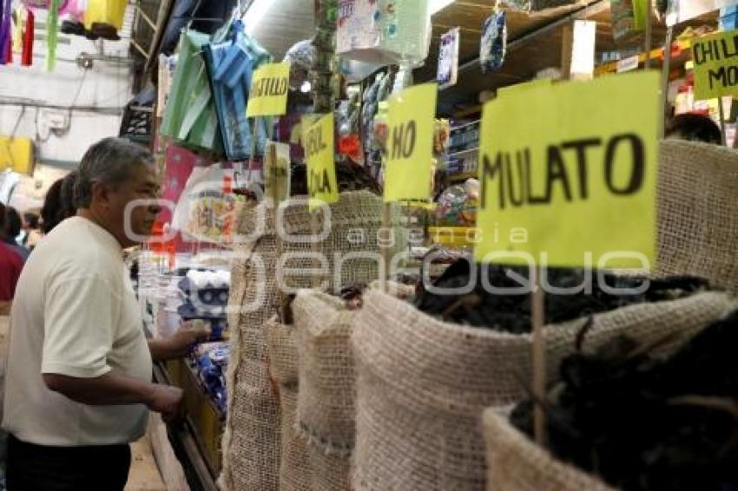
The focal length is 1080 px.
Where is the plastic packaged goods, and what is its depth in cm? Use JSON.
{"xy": [493, 42], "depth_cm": 249.3}
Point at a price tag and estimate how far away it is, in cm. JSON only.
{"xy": [570, 174], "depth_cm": 128.6}
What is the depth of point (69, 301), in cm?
199.0
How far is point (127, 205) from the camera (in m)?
2.141
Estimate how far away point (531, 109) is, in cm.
130.7
